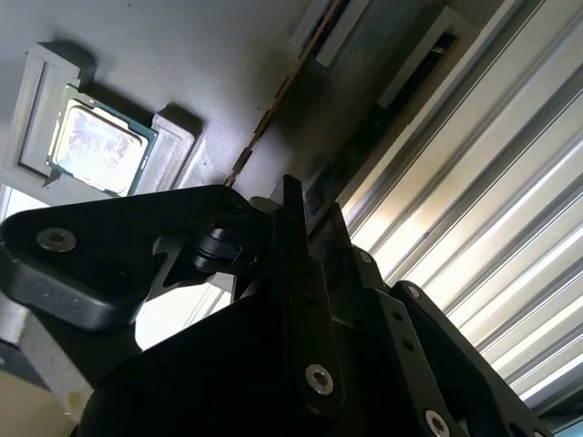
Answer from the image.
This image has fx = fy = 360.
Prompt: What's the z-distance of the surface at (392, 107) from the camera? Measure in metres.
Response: That's 0.130 metres.

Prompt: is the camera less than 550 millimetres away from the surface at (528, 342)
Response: yes

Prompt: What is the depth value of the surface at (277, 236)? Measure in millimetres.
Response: Somewhere near 101 millimetres.

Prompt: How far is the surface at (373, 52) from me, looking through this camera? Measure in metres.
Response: About 0.137 metres.

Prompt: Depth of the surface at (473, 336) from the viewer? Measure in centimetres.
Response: It's about 21.7 centimetres away.

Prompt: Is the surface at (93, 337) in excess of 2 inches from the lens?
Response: yes

